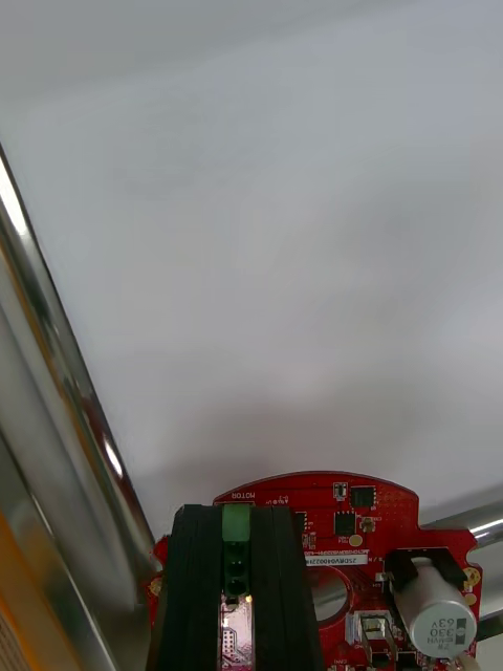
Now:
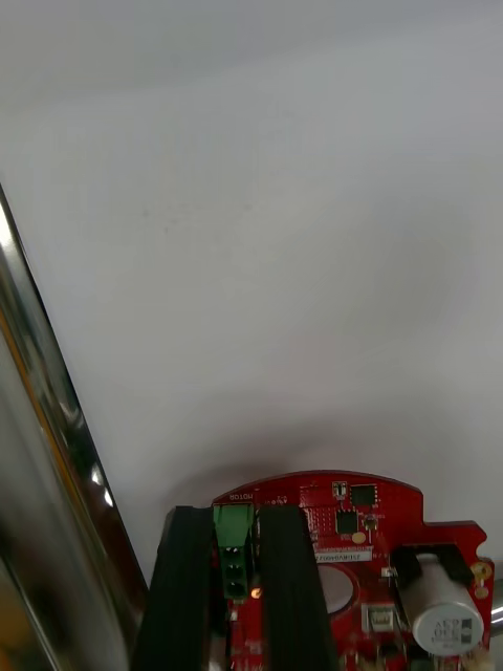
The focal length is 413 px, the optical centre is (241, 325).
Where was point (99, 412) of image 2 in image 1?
[110, 390]
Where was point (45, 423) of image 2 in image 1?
[61, 399]
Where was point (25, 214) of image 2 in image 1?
[38, 206]
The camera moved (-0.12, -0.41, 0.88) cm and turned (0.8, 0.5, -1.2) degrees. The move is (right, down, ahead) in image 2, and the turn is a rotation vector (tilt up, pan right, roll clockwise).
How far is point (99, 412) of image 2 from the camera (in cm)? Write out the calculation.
Same point in image 1: (110, 390)
Lens distortion: small
Without the rotation = (110, 390) rotated by (-0.8, -0.5, 1.2) degrees = (104, 393)
Parallax in y = 393 - 412 = -19 px
Pixels from centre = 393 - 325 = 68 px
Depth = (focal length · move down - pixels from centre · move ahead) / parallax = (413 · (-0.41) - 68 · 0.88) / (-19) = (-169.33 - 59.84) / (-19) = -229.17 / (-19) = 12.1 cm
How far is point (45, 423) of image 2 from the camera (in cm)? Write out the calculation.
Same point in image 1: (61, 399)
Lens distortion: small
Without the rotation = (61, 399) rotated by (-0.8, -0.5, 1.2) degrees = (55, 401)
Parallax in y = 401 - 423 = -22 px
Pixels from centre = 401 - 325 = 76 px
Depth = (focal length · move down - pixels from centre · move ahead) / parallax = (413 · (-0.41) - 76 · 0.88) / (-22) = (-169.33 - 66.88) / (-22) = -236.21 / (-22) = 10.7 cm
